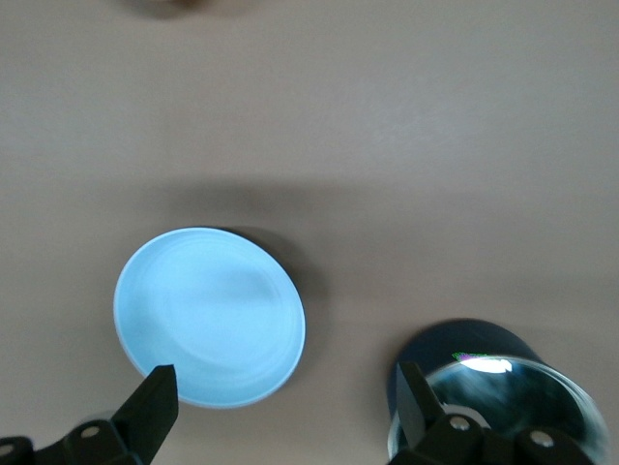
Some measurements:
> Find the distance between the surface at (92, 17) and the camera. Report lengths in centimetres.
35.3 centimetres.
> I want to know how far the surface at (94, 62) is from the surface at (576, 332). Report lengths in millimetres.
545 millimetres.
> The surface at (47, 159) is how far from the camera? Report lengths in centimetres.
38.7 centimetres.
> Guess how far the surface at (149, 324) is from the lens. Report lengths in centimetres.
40.4 centimetres.
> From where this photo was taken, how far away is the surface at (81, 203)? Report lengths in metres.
0.394 metres.
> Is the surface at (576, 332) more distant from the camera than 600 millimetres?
No.
